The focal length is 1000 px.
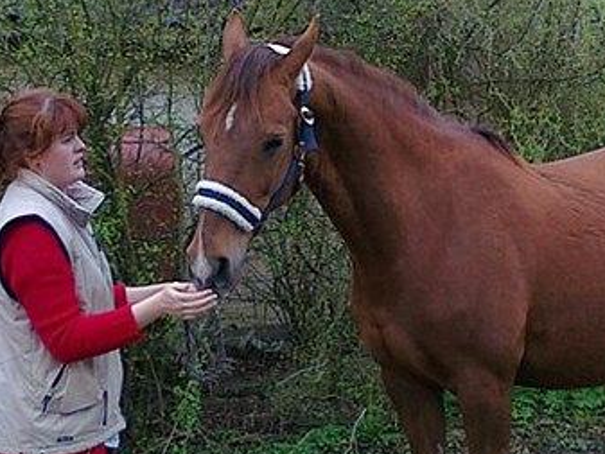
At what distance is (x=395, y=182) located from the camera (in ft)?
10.3

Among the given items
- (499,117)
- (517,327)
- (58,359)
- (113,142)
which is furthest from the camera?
(499,117)

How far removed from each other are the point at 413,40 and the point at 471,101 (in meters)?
0.55

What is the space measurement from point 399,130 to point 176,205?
6.44 ft

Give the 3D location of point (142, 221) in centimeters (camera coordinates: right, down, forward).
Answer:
(-76, -3, 489)

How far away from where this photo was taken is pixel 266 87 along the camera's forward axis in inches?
107

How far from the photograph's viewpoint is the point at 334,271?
541 cm

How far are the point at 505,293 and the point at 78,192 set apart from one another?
54.4 inches

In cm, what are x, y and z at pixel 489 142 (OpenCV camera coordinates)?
(67, -30, 353)

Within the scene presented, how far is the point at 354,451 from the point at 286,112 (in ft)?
9.47

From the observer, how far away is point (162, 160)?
483 centimetres

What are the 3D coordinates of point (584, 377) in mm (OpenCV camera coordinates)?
(1027, 550, 3585)

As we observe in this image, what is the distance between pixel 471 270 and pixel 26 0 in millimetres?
2414

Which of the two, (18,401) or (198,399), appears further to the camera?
(198,399)

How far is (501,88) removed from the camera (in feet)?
18.3

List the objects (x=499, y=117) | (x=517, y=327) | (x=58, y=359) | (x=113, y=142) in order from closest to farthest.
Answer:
1. (x=58, y=359)
2. (x=517, y=327)
3. (x=113, y=142)
4. (x=499, y=117)

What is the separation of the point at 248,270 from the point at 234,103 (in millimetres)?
2816

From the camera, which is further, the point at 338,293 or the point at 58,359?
the point at 338,293

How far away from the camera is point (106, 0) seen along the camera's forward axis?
451 centimetres

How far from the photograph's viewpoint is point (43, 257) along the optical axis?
2468mm

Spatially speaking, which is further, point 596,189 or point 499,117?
point 499,117

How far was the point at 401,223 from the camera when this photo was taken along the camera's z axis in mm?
3116

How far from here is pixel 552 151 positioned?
18.7 feet
